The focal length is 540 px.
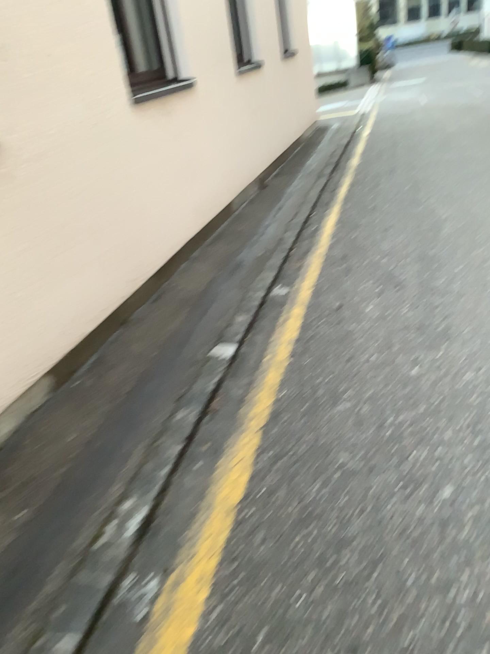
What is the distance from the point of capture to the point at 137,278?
3.33 metres

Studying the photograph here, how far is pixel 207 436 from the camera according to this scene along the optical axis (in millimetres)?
2178

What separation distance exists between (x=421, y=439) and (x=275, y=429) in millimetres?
547

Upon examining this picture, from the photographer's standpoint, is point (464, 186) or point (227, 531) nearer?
point (227, 531)

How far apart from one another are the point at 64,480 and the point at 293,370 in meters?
1.10

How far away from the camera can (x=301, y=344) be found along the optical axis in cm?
274

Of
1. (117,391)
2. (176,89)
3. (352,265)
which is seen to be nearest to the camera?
(117,391)

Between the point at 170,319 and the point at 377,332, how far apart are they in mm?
1165

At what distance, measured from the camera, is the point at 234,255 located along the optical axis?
13.2 ft

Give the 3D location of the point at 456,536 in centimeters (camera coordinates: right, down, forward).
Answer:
(60, 61, 153)

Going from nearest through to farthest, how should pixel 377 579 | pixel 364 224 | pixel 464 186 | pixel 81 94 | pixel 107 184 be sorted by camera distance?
pixel 377 579 → pixel 81 94 → pixel 107 184 → pixel 364 224 → pixel 464 186

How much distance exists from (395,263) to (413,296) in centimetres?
56

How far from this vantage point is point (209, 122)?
4664 millimetres

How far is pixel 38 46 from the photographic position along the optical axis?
2434 millimetres

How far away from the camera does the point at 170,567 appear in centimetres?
162

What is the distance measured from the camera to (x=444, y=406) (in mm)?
2076

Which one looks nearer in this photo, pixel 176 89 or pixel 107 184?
pixel 107 184

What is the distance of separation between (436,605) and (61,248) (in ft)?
6.88

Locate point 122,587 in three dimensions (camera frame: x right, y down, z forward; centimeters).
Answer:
(-35, 77, 157)

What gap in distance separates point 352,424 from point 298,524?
0.53m

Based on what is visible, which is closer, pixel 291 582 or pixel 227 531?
pixel 291 582

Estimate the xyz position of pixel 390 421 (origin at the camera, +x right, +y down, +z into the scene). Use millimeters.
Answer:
(557, 386, 2068)

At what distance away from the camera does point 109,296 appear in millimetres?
3014
